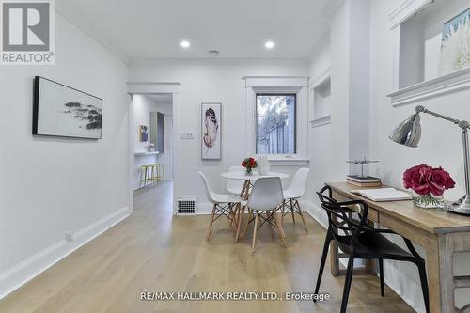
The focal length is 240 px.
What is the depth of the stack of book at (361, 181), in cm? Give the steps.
Opposite edges: (346, 180), (381, 182)
Real span ~ 28.6 cm
Apparent span = sqrt((381 - 346)**2 + (182 - 180)**2) = 35 px
Depth = focal length * real span / apparent span = 240 * 28.6 / 35 = 196.1 cm
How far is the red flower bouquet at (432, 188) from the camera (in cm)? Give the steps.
Opposite edges: (403, 183), (455, 183)
Real span ~ 27.3 cm
Apparent span = 455 - 403 = 52 px
Depth = focal length * real span / apparent span = 240 * 27.3 / 52 = 126.0 cm
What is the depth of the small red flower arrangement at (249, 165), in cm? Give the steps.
Opposite edges: (243, 159), (252, 172)
Real span ~ 20.0 cm
Apparent span = sqrt((252 - 243)**2 + (172 - 159)**2) = 16 px
Depth = focal length * real span / apparent span = 240 * 20.0 / 16 = 300.0 cm
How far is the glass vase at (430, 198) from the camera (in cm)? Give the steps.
Opposite edges: (412, 198), (444, 203)
Real span ~ 17.1 cm
Apparent span = sqrt((444 - 412)**2 + (203 - 198)**2) = 32 px
Depth = focal length * real span / apparent span = 240 * 17.1 / 32 = 128.2 cm
